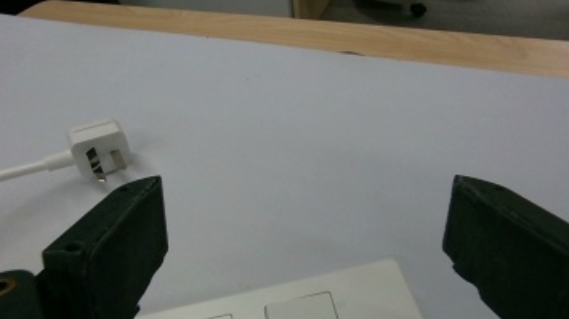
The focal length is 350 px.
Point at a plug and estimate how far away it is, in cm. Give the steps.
Position in the image: (96, 140)
Edge pixels: (91, 123), (108, 174)
Apparent size = sqrt((108 - 91)**2 + (174 - 123)**2) = 54 px
Actual size ~ 3.7 cm
Depth = focal length * actual size / apparent size = 350 * 3.7 / 54 = 24.0 cm
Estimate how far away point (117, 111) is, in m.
0.304
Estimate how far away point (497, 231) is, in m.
0.081
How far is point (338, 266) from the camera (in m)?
0.184
